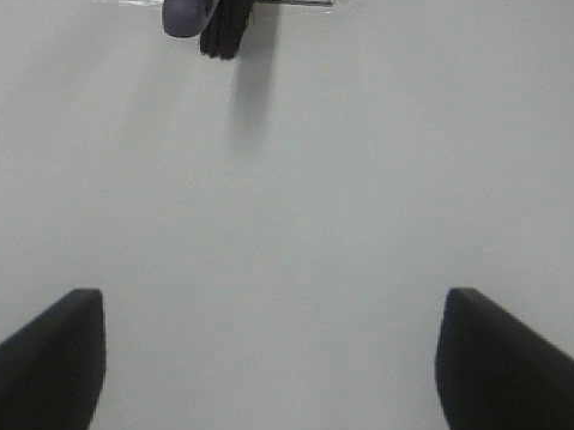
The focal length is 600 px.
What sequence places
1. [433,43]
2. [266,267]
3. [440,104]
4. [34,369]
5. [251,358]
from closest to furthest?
1. [34,369]
2. [251,358]
3. [266,267]
4. [440,104]
5. [433,43]

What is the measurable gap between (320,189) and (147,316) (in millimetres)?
153

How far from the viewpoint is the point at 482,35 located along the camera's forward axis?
1.853 feet

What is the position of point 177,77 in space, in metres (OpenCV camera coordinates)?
(-0.094, -0.119, 0.508)

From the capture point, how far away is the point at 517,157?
0.471m

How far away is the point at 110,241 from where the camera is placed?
15.94 inches

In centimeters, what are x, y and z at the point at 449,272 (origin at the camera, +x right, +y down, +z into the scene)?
(10.8, 3.8, 40.4)

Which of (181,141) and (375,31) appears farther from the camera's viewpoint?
(375,31)

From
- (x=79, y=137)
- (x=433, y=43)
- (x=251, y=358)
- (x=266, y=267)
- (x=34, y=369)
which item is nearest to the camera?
(x=34, y=369)

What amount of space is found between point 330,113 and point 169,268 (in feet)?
0.625

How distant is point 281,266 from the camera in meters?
0.400

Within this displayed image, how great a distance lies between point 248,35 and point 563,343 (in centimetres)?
36.0

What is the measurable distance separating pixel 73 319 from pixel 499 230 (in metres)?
0.375

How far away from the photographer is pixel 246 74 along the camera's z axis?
51.4 cm

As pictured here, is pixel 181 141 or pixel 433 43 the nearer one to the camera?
pixel 181 141

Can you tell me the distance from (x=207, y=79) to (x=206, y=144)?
0.252 ft

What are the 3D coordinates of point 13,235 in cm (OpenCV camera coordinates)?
(-18.4, 1.4, 40.4)

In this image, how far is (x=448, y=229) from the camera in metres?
0.426

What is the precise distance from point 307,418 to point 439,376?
0.766 ft

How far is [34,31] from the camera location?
0.534 meters

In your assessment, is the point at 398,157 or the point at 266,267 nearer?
the point at 266,267

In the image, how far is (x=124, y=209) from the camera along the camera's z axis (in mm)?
421

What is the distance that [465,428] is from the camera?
11.1 centimetres
